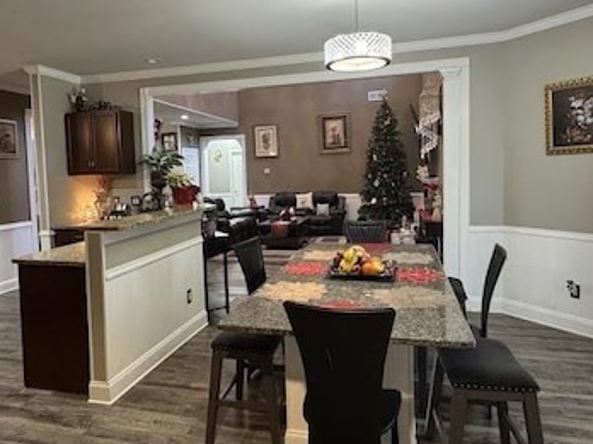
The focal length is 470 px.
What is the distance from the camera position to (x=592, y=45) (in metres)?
3.67

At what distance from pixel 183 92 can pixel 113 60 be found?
33.9 inches

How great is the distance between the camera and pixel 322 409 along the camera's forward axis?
1733 millimetres

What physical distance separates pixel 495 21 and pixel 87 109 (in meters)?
4.27

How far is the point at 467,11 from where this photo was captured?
11.9ft

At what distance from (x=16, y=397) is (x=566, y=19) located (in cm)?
486

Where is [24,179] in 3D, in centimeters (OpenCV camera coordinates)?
(-356, -56, 585)

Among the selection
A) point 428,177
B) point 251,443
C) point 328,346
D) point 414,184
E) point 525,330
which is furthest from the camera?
point 414,184

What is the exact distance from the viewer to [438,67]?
14.6 ft

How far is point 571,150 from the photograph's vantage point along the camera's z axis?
12.7 ft

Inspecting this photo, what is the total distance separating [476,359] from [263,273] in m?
1.33

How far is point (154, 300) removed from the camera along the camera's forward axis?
338cm

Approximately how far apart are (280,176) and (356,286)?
8.05 m

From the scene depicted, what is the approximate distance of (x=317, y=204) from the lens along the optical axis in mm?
9576

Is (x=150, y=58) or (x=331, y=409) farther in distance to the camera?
(x=150, y=58)

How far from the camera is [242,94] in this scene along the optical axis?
10.3 m

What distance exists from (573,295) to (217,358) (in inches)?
122

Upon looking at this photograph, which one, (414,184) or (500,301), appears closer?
(500,301)

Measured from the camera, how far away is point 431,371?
2959 mm

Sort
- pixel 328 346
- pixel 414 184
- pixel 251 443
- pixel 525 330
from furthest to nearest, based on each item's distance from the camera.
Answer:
pixel 414 184 → pixel 525 330 → pixel 251 443 → pixel 328 346

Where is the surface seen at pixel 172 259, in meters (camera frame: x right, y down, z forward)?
(-0.99, 0.29, 3.65)

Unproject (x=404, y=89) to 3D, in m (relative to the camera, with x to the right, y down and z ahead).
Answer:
(2.12, -2.66, 9.27)
